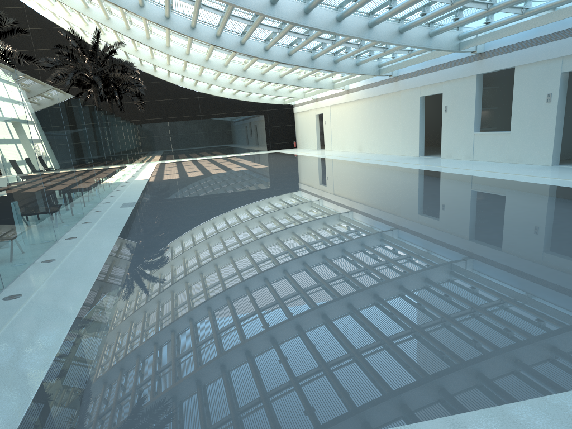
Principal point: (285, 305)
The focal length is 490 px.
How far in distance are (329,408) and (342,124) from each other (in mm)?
27646

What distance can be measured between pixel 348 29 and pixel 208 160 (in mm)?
20390

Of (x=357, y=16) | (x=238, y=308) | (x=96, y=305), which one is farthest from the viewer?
(x=357, y=16)

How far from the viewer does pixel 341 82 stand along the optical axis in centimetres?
2472

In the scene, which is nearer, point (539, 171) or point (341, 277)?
point (341, 277)

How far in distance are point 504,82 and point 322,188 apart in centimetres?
955

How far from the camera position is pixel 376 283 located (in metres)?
4.88

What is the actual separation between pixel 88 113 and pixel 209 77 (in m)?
18.4

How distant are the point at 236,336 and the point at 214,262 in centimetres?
252

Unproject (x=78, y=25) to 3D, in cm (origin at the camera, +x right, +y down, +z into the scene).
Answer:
(-1178, -1584, 2764)

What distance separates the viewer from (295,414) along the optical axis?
9.04 feet

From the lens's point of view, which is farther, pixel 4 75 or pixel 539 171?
pixel 539 171

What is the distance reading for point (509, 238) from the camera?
243 inches

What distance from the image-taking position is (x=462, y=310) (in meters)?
4.02

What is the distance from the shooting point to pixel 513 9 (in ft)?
38.7

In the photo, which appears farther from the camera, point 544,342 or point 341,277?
point 341,277

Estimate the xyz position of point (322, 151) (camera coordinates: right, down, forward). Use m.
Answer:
(2.27, -9.54, 30.28)

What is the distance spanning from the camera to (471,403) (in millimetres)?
2726

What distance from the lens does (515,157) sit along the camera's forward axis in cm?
1423

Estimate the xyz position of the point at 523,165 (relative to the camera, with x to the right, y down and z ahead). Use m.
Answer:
(6.62, -3.89, 13.59)

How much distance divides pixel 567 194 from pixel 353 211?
12.8ft

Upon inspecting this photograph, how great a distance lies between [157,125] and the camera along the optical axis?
35.0m

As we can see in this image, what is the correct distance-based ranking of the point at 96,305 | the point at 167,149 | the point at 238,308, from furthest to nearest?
the point at 167,149
the point at 96,305
the point at 238,308
